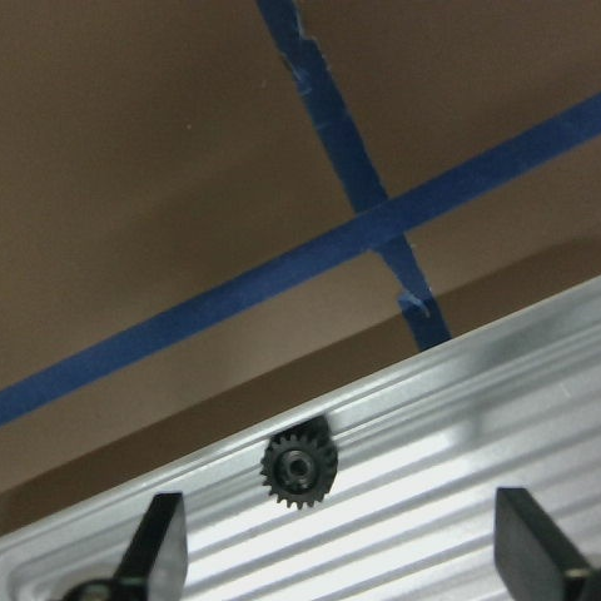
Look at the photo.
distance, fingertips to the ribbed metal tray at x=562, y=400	3 inches.
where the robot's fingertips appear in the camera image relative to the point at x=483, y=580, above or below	Above.
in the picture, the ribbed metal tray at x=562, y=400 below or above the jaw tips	Above.
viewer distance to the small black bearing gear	7 inches.
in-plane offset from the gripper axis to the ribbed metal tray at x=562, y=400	3 inches right, then 1 inch up.
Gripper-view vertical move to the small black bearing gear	Up.
